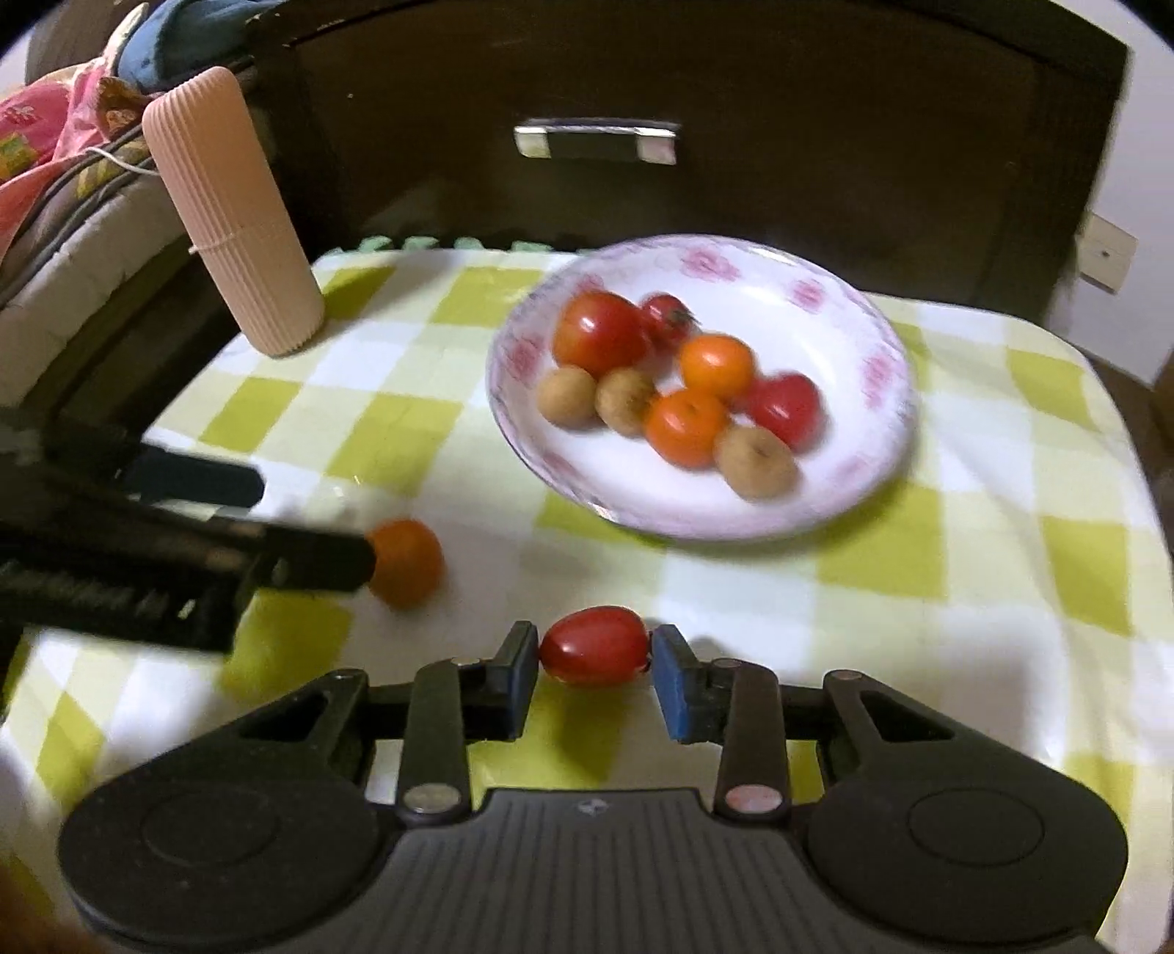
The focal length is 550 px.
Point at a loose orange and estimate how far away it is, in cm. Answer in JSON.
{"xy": [408, 561], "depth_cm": 19.1}
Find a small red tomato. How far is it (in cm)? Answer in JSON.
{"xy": [596, 644], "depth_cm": 13.7}
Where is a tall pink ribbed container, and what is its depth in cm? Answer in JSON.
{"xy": [235, 213], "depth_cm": 21.5}
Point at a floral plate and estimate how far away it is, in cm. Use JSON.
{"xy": [872, 483], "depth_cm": 17.3}
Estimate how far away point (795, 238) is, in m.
0.27
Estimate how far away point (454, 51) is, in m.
0.23
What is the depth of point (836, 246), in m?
0.26
